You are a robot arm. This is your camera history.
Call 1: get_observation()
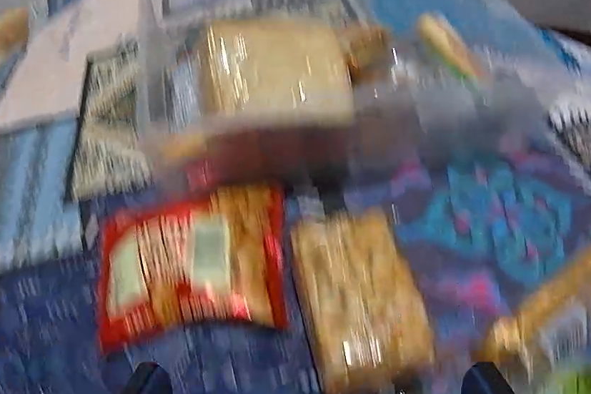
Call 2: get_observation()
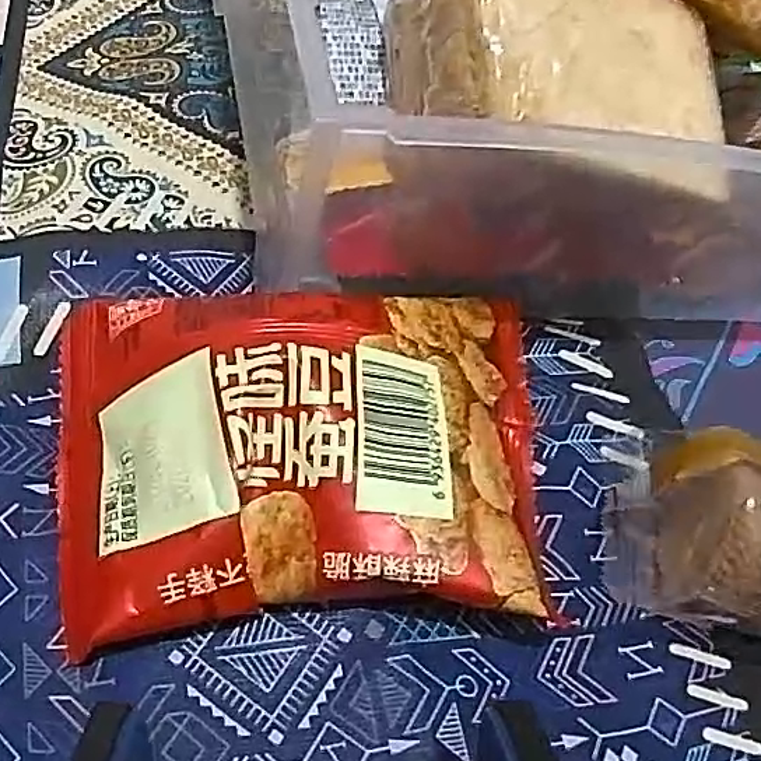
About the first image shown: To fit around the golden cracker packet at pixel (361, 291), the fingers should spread 48 mm.
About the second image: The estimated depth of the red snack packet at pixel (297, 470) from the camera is 151 mm.
